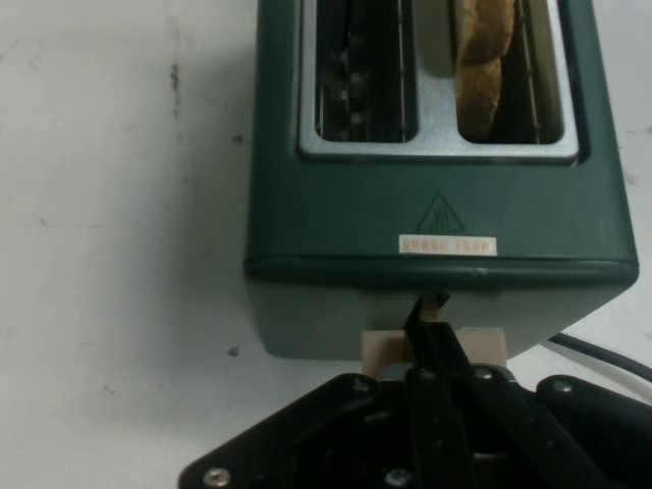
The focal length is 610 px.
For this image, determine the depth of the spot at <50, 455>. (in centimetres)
approximately 32.0 centimetres
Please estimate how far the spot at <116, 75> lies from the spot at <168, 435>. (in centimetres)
approximately 22.7 centimetres
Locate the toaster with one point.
<439, 204>
